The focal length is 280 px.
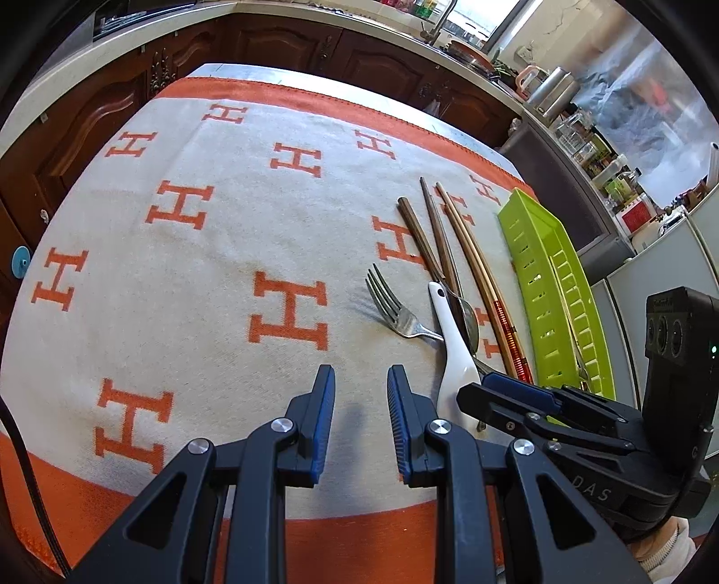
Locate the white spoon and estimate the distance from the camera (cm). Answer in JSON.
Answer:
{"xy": [454, 354], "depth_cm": 17.6}

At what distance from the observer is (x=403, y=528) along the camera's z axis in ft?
0.401

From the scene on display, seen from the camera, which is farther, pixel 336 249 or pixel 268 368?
pixel 336 249

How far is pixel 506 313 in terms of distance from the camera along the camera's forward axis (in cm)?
22.7

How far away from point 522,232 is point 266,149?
28.5 centimetres

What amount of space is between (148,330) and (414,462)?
0.145 m

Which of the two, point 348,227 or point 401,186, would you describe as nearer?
point 348,227

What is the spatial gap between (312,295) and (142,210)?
0.471ft

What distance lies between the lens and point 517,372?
20.4cm

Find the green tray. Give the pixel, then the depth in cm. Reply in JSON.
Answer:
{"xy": [552, 287], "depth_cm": 21.8}

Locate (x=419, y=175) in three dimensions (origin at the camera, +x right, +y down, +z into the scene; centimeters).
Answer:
(6.9, -14.5, 28.2)

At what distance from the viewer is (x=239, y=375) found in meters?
0.132

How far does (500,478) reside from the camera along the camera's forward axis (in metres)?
0.063

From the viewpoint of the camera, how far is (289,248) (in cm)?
17.8

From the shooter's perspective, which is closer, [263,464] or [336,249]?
[263,464]

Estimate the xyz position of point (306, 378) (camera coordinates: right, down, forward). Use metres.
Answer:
(-0.028, 0.041, 0.146)

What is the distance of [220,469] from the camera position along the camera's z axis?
2.45 inches

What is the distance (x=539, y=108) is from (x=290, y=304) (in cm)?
128.5

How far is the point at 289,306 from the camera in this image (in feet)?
0.526
